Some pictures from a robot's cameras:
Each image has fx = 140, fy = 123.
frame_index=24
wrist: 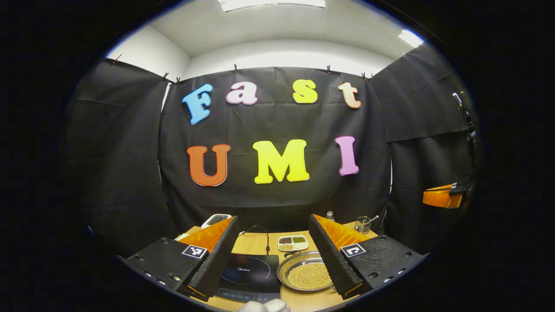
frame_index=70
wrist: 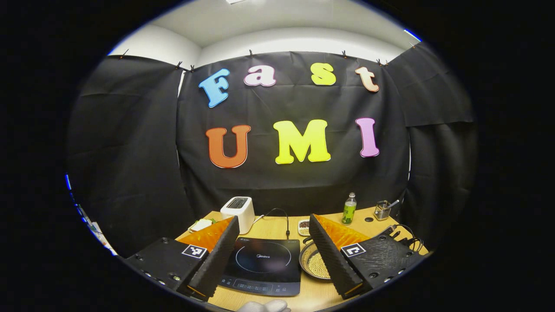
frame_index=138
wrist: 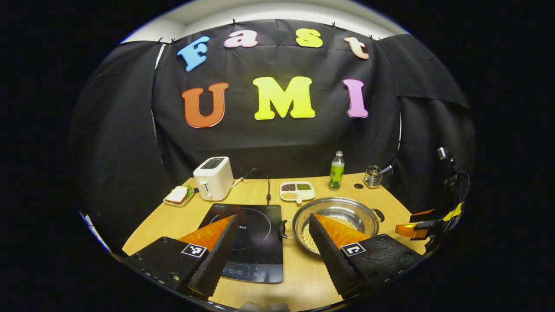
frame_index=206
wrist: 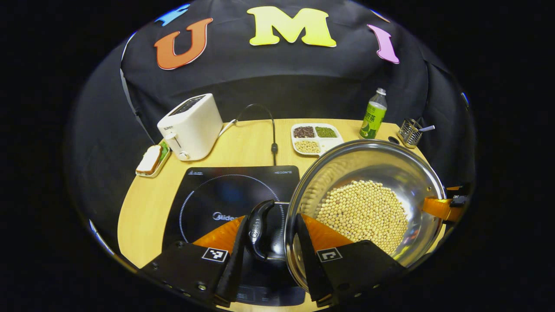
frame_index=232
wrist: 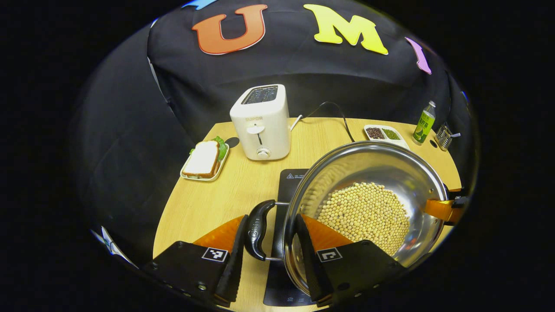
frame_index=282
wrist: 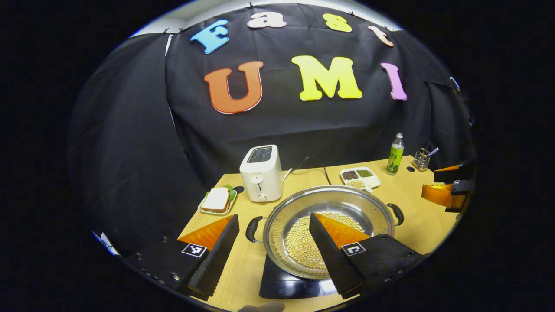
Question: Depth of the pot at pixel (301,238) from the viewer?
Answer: 0.263 m

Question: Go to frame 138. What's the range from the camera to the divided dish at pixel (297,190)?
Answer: 0.590 m

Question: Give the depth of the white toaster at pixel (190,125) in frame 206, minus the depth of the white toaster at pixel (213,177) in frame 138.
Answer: -0.214 m

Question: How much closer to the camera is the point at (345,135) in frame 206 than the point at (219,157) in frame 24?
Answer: 0.391 m

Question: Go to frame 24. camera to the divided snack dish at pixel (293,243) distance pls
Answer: 0.574 m

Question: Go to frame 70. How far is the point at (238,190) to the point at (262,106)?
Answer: 0.609 m

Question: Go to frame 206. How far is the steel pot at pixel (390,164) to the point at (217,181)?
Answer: 0.320 m

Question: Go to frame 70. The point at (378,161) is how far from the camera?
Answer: 0.745 m

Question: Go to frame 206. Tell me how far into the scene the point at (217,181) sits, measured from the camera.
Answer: 0.254 m

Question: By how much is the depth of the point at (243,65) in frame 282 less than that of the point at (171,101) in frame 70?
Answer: 0.206 m

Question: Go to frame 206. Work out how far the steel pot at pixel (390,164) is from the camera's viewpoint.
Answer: 0.175 m

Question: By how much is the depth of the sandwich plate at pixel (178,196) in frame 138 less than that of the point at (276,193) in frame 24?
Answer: 0.317 m

